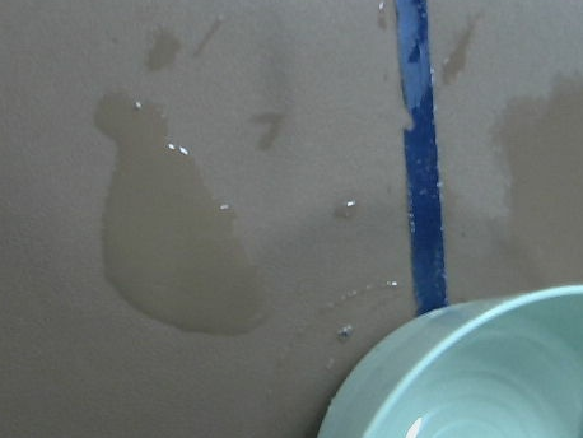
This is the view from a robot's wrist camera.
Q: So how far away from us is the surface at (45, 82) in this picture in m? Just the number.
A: 0.139
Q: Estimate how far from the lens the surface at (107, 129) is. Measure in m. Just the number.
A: 0.143
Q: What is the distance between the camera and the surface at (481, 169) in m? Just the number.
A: 0.170
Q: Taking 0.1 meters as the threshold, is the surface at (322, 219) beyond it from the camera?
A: Yes.
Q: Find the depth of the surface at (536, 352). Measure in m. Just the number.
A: 0.166
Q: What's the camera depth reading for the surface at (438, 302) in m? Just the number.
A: 0.167
